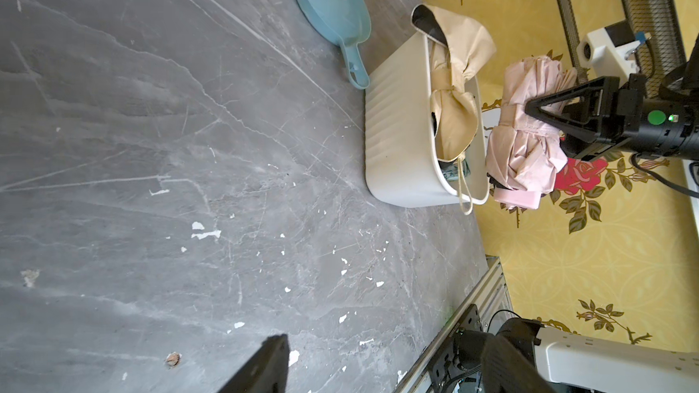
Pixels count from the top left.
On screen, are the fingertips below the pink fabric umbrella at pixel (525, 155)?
yes

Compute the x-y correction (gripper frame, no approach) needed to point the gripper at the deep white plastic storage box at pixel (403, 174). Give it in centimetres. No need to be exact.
right by 3 cm and down by 4 cm

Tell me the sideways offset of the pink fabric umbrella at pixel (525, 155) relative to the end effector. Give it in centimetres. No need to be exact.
right by 21 cm

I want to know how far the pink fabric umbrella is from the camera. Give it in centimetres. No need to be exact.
approximately 38 cm

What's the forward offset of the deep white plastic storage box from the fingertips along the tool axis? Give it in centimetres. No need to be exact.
approximately 26 cm

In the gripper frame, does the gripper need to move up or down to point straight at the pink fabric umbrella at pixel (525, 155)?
down

